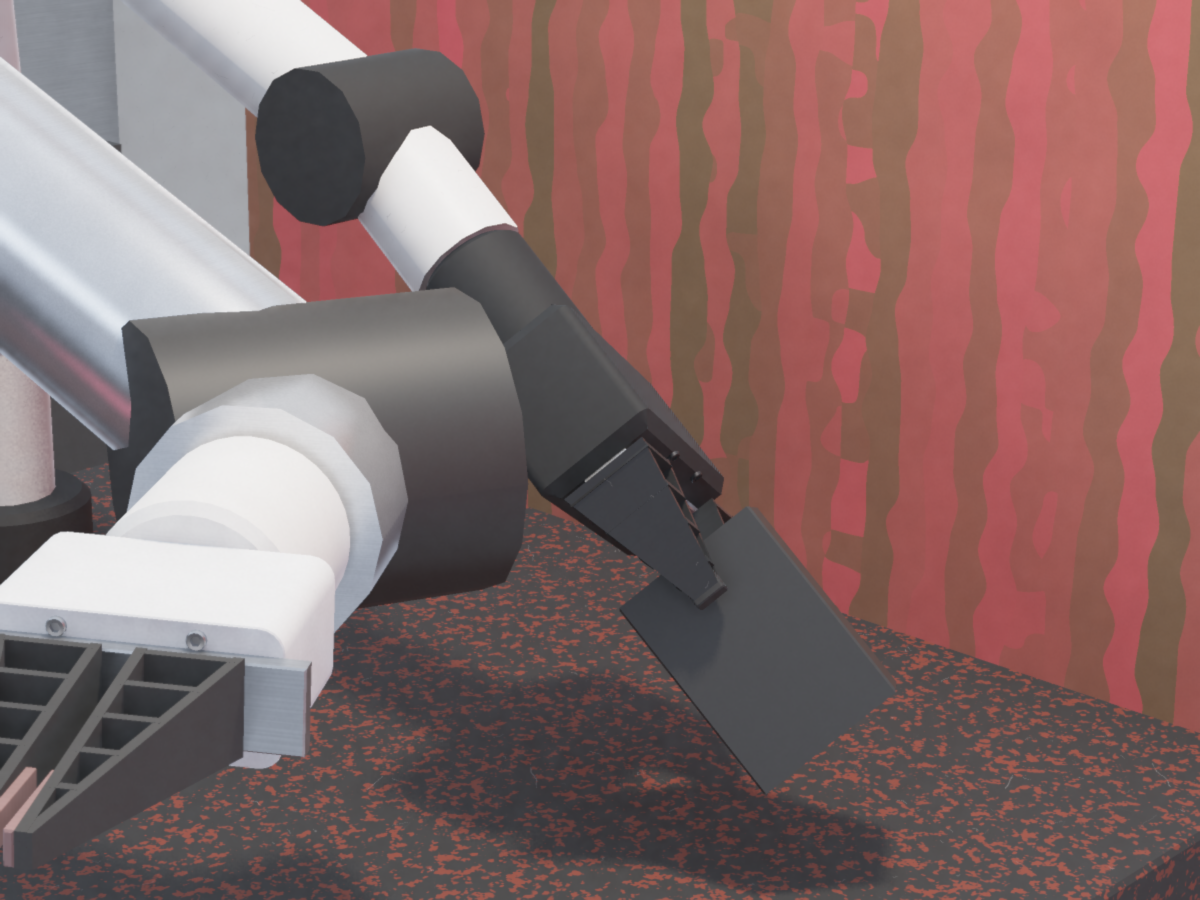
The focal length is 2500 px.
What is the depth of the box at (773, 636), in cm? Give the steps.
Physical size: about 5.9 cm
Edges: (692, 701), (826, 595)
Size in the image = sqrt((826 - 692)^2 + (701 - 595)^2) = 171 px
Depth = focal length * physical size / size in the image = 2500 * 5.9 / 171 = 86.3 cm
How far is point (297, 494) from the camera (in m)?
0.671
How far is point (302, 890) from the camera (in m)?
0.876
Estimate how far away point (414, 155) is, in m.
0.943
